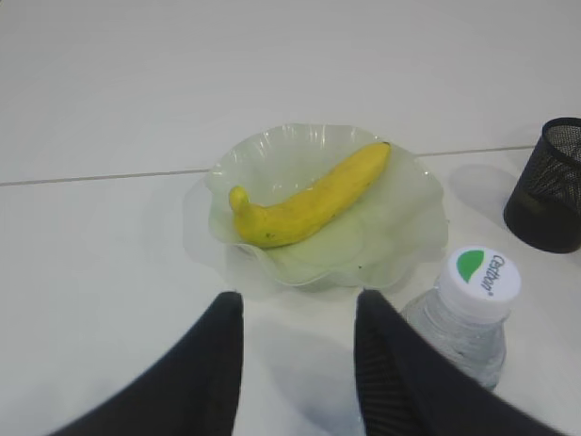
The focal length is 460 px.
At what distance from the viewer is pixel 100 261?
42.1 centimetres

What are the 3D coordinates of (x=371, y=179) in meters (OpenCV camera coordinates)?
(0.080, -0.038, 0.456)

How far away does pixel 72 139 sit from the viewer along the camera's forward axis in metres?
0.546

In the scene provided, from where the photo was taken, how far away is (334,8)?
87.5 cm

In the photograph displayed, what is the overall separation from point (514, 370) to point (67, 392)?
1.094 feet

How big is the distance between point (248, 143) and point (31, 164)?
24.6 cm

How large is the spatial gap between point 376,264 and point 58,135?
400 mm

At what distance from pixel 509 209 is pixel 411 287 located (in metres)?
0.149

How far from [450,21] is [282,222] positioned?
2.152 ft

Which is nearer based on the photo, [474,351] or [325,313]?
[474,351]

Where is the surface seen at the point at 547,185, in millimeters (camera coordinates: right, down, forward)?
(233, -30, 423)

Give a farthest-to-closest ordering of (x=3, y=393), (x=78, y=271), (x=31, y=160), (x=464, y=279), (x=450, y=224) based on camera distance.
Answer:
(x=31, y=160) > (x=450, y=224) > (x=78, y=271) > (x=3, y=393) > (x=464, y=279)

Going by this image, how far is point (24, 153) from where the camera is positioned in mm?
523

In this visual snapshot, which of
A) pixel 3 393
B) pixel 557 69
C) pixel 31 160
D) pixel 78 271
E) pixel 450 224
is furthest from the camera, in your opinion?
pixel 557 69

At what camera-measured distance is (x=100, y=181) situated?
1.630ft

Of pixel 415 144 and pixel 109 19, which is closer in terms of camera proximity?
pixel 415 144

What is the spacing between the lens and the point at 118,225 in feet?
1.487

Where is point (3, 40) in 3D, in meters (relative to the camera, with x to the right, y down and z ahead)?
(-0.444, -0.275, 0.712)

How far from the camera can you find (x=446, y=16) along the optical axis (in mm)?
874

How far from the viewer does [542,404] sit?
34.8 cm

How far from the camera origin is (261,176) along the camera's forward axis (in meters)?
0.476

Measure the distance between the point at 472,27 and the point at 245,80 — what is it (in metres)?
0.459

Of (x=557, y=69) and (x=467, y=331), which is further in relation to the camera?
(x=557, y=69)
